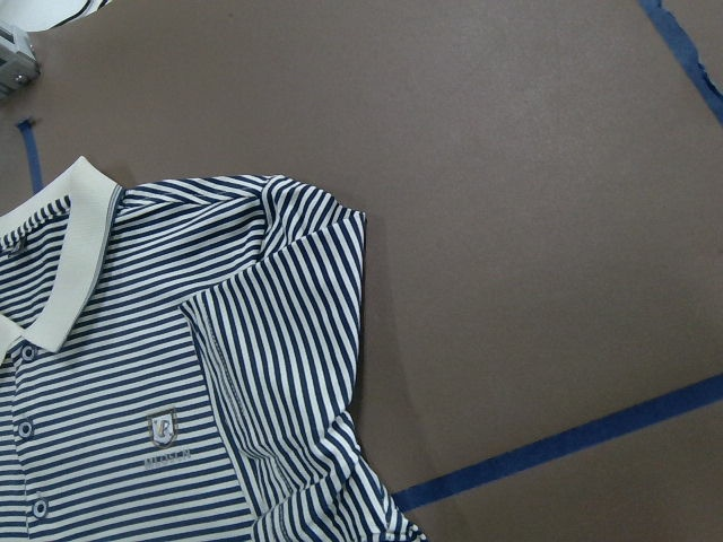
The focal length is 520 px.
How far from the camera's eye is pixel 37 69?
0.403m

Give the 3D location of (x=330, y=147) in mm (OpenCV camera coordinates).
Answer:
(-20, -73, 314)

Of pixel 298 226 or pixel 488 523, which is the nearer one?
pixel 488 523

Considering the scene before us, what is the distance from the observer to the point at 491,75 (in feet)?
0.943

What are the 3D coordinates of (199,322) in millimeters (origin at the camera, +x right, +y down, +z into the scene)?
(-98, 32, 312)

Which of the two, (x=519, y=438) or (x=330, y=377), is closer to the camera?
(x=519, y=438)

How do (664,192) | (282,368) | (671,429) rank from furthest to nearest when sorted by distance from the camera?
1. (282,368)
2. (664,192)
3. (671,429)

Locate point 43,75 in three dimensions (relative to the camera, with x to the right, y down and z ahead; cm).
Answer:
(-25.0, -15.2, 40.7)

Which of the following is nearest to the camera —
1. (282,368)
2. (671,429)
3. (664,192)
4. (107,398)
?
(671,429)

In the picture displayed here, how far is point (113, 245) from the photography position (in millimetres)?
349

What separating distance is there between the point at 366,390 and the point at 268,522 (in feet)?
0.267

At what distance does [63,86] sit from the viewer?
0.399 m

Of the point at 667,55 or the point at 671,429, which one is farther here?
the point at 667,55

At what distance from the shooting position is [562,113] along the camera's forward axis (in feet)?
0.887

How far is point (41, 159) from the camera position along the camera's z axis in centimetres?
39.3

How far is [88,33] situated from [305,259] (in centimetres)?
27.3

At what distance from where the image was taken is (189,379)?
1.018ft

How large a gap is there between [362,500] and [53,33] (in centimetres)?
41.4

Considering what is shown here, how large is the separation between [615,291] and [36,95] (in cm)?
43.2

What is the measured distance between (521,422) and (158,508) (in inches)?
8.21

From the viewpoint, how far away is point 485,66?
11.41 inches

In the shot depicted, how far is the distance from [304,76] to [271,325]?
158 millimetres

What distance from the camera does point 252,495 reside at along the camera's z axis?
28.3 centimetres
